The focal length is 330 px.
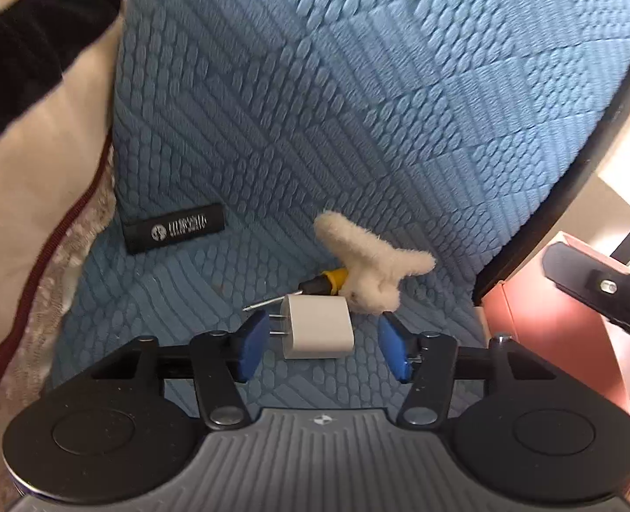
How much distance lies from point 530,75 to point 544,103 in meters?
0.027

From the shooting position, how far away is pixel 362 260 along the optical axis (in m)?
0.224

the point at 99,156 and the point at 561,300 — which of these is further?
the point at 561,300

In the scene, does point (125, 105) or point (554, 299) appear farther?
point (554, 299)

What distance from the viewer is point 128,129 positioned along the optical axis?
0.177 m

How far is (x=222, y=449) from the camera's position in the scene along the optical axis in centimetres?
5.3

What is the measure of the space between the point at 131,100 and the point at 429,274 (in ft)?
0.933

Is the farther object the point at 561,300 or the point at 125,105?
the point at 561,300

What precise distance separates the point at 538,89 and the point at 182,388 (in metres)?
0.304

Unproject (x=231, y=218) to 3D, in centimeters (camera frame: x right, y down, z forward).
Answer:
(-6.8, -3.0, 25.8)

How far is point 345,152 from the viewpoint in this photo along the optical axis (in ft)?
0.718

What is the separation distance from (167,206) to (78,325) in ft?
0.377

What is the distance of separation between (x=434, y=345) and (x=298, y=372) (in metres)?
0.134

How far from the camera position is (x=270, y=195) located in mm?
248

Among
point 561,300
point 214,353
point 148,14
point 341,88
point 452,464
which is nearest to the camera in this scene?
point 452,464

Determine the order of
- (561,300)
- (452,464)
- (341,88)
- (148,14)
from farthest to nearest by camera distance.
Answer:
(561,300) > (341,88) > (148,14) > (452,464)

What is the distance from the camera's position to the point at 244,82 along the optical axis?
17.7 centimetres

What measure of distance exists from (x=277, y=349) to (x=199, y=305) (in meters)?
0.061

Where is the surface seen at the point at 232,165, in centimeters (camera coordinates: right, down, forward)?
(-5.9, -6.5, 22.5)

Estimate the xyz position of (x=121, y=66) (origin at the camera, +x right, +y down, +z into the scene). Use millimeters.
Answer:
(-118, -112, 149)

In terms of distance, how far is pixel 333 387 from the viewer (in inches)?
8.26

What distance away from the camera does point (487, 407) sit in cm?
5.9

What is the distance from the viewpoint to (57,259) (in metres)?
0.153
